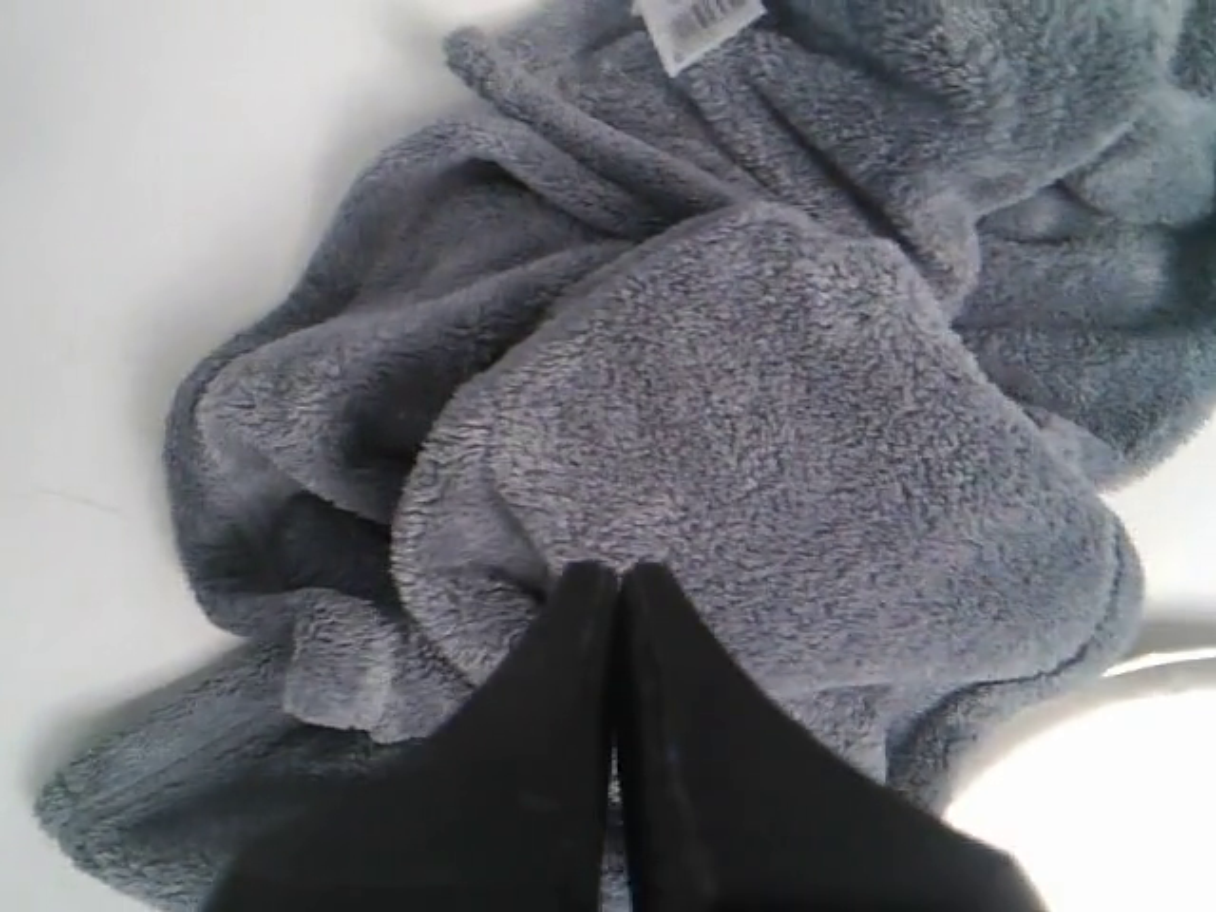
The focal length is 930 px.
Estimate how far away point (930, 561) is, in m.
0.21
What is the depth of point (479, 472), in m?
0.21
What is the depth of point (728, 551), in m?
0.20
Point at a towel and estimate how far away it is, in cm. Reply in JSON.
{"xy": [760, 420], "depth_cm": 20.6}
